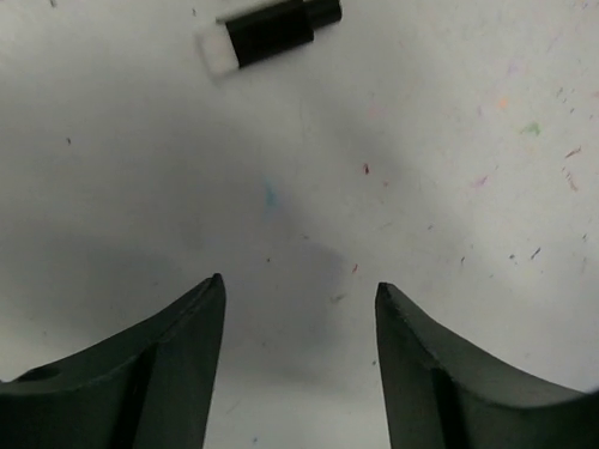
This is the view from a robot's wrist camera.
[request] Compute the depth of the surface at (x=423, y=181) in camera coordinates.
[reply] 18.3 centimetres
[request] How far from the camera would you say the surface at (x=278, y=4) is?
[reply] 12.9 centimetres
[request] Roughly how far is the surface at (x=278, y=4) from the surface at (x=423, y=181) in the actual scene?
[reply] 8.8 centimetres
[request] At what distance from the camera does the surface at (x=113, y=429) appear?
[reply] 7.2 centimetres
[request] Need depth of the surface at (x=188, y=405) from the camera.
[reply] 11.1 centimetres
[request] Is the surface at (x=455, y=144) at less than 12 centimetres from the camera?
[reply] no
